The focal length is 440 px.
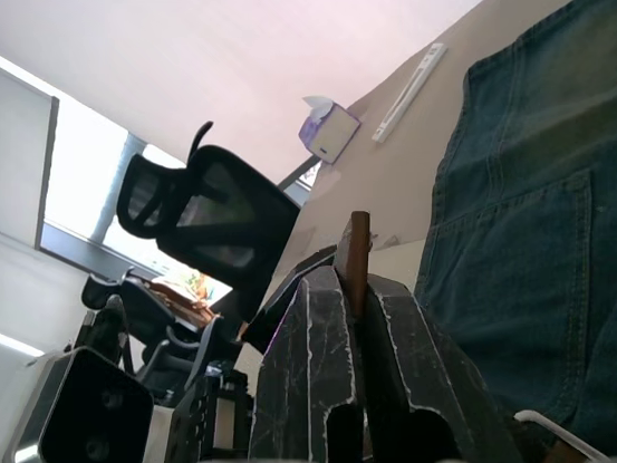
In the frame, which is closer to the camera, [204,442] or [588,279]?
[204,442]

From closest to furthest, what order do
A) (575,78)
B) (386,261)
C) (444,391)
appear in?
1. (444,391)
2. (575,78)
3. (386,261)

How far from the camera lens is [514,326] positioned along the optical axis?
0.28 m

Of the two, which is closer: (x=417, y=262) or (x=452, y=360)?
(x=452, y=360)

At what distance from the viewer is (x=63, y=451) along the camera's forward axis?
12.5 centimetres

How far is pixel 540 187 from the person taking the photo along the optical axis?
0.33 m

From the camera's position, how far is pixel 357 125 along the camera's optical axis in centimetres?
81.5

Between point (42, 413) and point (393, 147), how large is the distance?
0.56 m

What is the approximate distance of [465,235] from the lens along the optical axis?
37.2cm

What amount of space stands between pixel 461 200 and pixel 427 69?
33.3 cm

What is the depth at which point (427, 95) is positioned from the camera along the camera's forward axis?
61.6cm

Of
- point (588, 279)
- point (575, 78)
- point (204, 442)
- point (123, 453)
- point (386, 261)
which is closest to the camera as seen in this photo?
point (123, 453)

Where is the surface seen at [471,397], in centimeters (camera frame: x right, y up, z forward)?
(2.3, -2.3, 6.0)

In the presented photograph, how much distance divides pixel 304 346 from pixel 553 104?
382 millimetres

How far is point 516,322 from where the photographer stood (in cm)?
28.0

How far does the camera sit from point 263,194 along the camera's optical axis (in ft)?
3.58

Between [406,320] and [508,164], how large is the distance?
343 millimetres

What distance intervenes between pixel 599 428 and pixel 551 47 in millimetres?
350

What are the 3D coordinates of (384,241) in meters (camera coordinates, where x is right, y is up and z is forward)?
(0.087, -0.012, 0.499)

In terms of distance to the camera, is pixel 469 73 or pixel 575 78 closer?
pixel 575 78

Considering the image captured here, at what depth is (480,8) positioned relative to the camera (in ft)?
2.01

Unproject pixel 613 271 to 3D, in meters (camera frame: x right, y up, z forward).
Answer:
(0.170, -0.022, 0.238)

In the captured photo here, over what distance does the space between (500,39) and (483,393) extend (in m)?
0.55
